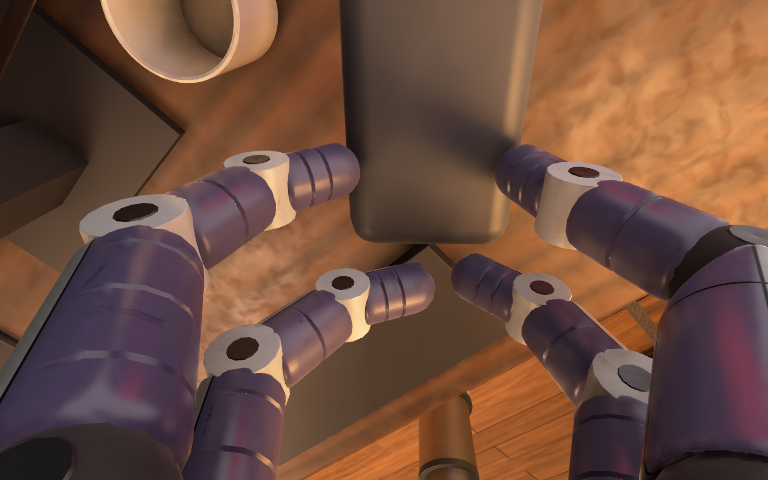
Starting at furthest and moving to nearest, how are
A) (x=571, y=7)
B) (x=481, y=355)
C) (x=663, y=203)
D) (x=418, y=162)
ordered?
1. (x=481, y=355)
2. (x=571, y=7)
3. (x=418, y=162)
4. (x=663, y=203)

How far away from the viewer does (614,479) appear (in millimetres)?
105

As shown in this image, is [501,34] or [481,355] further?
[481,355]

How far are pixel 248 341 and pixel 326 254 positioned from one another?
0.304 meters

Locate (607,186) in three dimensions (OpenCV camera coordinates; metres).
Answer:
(0.075, -0.018, 0.131)

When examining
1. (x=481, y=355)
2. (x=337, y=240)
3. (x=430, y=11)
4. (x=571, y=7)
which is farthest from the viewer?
(x=481, y=355)

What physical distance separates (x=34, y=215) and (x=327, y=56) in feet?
1.078

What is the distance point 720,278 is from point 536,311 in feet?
0.288

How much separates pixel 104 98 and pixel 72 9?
0.073 metres

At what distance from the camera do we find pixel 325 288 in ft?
0.591

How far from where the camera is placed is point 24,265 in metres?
0.486

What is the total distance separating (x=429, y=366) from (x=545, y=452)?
1.757m

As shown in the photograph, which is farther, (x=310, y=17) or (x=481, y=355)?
(x=481, y=355)

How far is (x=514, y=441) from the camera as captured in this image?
1.834 m

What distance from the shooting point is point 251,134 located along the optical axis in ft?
1.264

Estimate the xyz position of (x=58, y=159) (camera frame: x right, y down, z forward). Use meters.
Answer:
(-0.312, -0.077, 0.374)

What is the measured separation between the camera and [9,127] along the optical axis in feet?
1.168

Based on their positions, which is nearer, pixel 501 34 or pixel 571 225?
pixel 571 225

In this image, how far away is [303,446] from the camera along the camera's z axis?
61.0 cm

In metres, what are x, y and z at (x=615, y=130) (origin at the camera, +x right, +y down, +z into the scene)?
(0.216, -0.102, 0.364)

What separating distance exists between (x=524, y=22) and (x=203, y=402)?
0.190 m

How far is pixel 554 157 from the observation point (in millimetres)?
161

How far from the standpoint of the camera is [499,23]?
16.3 centimetres
